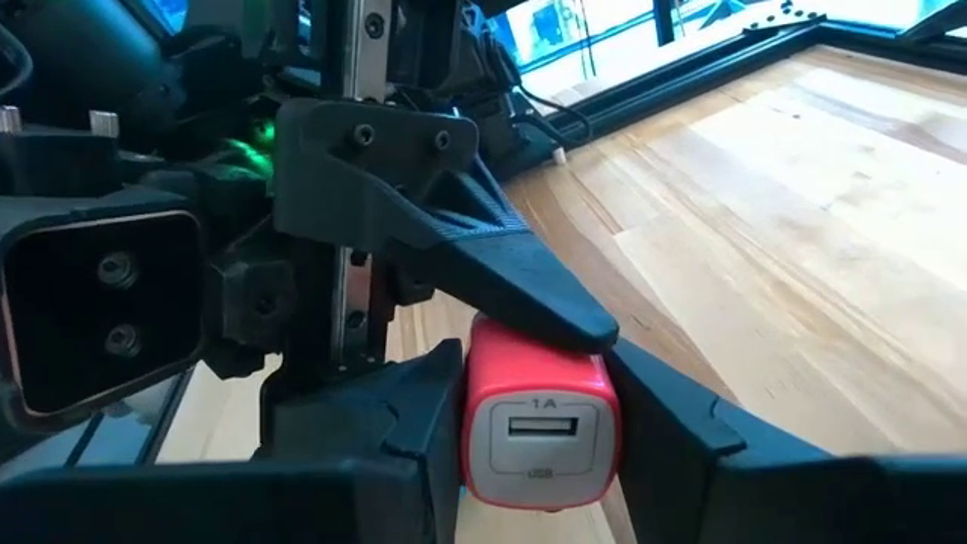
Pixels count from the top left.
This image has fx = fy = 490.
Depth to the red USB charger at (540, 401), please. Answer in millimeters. 81 millimeters.
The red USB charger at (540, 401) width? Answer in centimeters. 2.6 centimeters.
